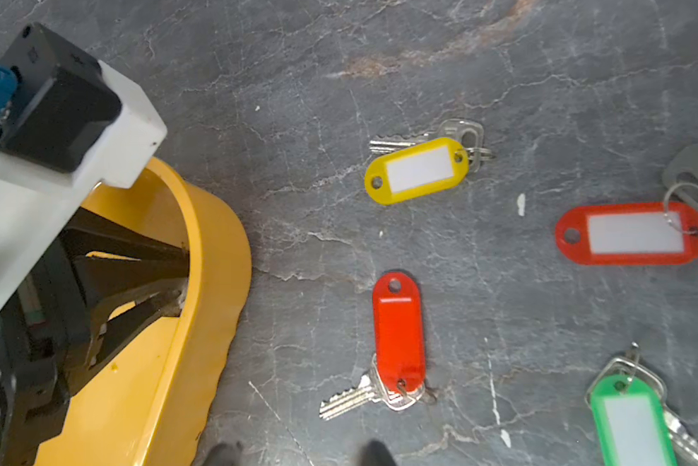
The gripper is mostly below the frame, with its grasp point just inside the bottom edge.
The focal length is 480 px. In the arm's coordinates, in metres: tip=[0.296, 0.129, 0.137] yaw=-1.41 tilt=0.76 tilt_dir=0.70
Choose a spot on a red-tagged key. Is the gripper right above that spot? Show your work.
Red-tagged key: at (398, 305)
Spot straight below the gripper: (428, 357)
Gap right in the picture ~ -0.013 m
Gap up in the picture ~ 0.020 m
Picture right, in the arm's axes = (cos(yaw), sin(yaw)) = (cos(-1.41), sin(-1.41)) = (0.160, -0.987)
Picture up, in the arm's axes = (-sin(yaw), cos(yaw)) = (0.987, 0.160)
Move = gap right * picture right + gap up * picture up = -0.013 * (0.160, -0.987) + 0.020 * (0.987, 0.160) = (0.018, 0.016) m
Goal = tip + move = (0.296, 0.129) + (0.018, 0.016) = (0.314, 0.145) m
Length of the move = sqrt(0.018**2 + 0.016**2) = 0.024 m
Lined up (within 0.02 m)? 0.024 >= 0.02, so no
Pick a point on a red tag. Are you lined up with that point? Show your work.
Red tag: at (624, 234)
Spot straight below the gripper: (428, 357)
Gap right in the picture ~ 0.077 m
Gap up in the picture ~ 0.048 m
Picture right, in the arm's axes = (cos(yaw), sin(yaw)) = (cos(-1.41), sin(-1.41)) = (0.160, -0.987)
Picture up, in the arm's axes = (-sin(yaw), cos(yaw)) = (0.987, 0.160)
Move = gap right * picture right + gap up * picture up = 0.077 * (0.160, -0.987) + 0.048 * (0.987, 0.160) = (0.060, -0.068) m
Goal = tip + move = (0.296, 0.129) + (0.060, -0.068) = (0.356, 0.061) m
Length of the move = sqrt(0.060**2 + (-0.068)**2) = 0.091 m
Lined up (within 0.02 m)? 0.091 >= 0.02, so no
